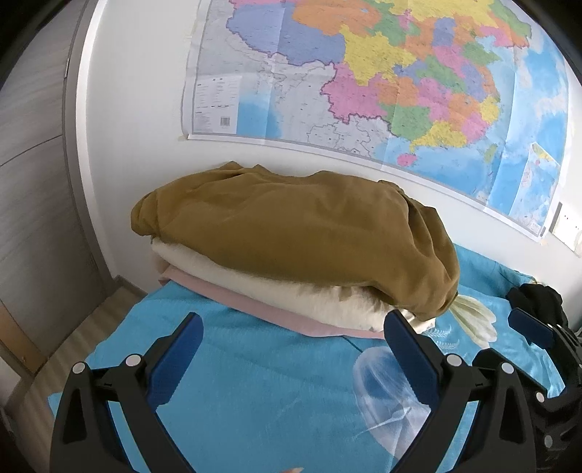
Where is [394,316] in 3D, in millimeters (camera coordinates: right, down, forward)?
(48, 32, 94)

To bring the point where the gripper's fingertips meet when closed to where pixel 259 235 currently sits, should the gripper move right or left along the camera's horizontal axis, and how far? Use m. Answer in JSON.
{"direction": "left", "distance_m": 0.030}

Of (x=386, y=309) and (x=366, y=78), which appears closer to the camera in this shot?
(x=386, y=309)

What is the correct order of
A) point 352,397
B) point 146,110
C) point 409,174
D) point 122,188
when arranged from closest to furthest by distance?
1. point 352,397
2. point 409,174
3. point 146,110
4. point 122,188

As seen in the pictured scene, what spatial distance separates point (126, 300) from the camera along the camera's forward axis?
98.2 cm

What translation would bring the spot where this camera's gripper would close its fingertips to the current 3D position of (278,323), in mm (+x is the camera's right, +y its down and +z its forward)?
(-13, 48, 108)

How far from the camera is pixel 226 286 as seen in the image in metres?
0.24

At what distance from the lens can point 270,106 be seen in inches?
15.34

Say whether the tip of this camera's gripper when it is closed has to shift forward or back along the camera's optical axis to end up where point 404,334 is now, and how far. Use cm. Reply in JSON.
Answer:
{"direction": "back", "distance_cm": 4.9}

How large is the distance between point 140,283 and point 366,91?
122.2 cm

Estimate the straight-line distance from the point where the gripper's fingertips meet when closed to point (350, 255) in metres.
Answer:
0.09

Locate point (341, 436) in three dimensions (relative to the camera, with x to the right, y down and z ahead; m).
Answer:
(0.045, 0.166, 0.144)

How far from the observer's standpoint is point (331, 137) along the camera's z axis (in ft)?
1.26

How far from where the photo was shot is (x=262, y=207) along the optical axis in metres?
0.24

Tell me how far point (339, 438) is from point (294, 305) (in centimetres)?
13.9

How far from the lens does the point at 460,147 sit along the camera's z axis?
0.30m

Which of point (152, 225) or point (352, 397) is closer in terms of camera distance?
point (352, 397)

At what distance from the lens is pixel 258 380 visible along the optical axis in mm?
186

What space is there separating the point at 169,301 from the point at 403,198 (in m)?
0.33

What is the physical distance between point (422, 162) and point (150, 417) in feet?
1.53

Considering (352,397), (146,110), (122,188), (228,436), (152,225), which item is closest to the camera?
(228,436)

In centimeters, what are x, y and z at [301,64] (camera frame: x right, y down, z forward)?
(2.0, -35.2, 32.5)

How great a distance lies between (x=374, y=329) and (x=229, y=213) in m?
0.20

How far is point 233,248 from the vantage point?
0.712 feet

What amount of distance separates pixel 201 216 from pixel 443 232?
30.7 cm

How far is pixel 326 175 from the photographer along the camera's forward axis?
0.33 m

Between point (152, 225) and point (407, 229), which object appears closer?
point (407, 229)
